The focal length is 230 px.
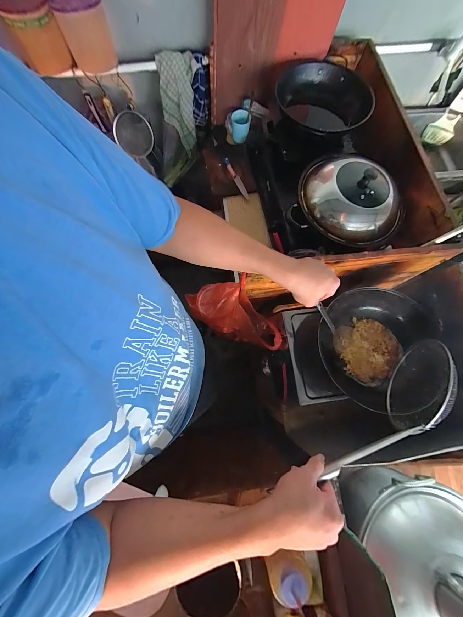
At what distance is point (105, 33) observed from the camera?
2.455 feet

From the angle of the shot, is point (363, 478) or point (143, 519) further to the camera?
point (363, 478)

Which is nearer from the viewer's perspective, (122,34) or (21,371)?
(21,371)

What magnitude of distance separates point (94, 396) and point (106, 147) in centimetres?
26.3

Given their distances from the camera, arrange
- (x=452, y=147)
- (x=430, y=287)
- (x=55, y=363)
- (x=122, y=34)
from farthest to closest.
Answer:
1. (x=452, y=147)
2. (x=122, y=34)
3. (x=430, y=287)
4. (x=55, y=363)

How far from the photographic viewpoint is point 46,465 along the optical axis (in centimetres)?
18.0

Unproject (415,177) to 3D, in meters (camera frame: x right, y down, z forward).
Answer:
(0.546, -0.390, 0.695)

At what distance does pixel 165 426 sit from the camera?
0.361m

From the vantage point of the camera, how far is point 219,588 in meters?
0.443

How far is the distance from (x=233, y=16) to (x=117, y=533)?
1262 millimetres

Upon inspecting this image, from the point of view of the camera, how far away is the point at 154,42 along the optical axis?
847 mm

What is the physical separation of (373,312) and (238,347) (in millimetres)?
589

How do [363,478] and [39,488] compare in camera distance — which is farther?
[363,478]

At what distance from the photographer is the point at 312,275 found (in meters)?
0.423

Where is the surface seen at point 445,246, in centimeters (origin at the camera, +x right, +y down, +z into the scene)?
(53.6, -15.5, 58.7)

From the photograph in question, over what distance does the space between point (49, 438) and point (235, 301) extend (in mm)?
521

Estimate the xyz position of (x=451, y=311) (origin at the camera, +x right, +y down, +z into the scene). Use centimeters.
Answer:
(53.4, 0.6, 56.8)

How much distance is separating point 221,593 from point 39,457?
51.4cm

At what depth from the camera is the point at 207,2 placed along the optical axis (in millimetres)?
755

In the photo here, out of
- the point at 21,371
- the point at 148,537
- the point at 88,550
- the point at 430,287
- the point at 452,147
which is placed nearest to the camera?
the point at 21,371

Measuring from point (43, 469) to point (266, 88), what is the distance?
117.0 centimetres

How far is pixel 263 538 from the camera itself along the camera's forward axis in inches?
10.89

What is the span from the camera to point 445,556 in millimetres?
450
